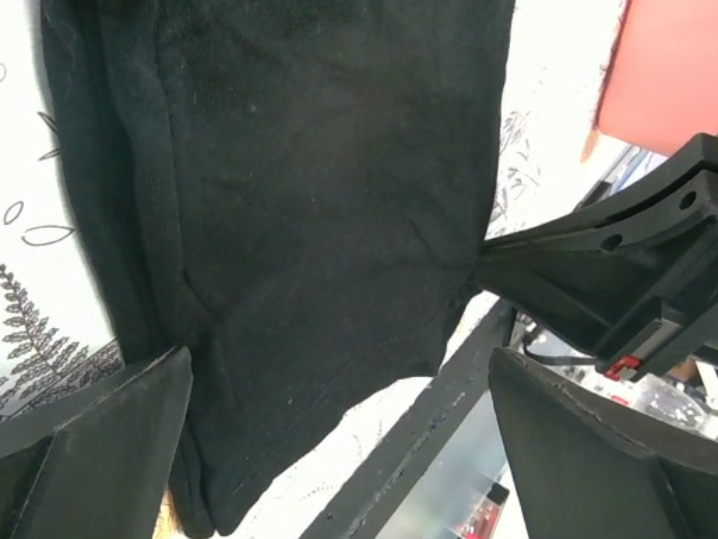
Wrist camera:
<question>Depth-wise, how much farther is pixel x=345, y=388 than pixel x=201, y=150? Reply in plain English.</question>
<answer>Looks like 9.9 cm.</answer>
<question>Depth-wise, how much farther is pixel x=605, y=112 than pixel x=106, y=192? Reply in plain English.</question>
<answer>Looks like 29.5 cm.</answer>
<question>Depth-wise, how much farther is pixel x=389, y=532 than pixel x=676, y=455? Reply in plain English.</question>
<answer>Looks like 34.5 cm.</answer>
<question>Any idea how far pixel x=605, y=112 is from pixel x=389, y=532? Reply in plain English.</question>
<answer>Around 35.6 cm.</answer>
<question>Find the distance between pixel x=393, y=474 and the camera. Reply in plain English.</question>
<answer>It's 36.4 cm away.</answer>
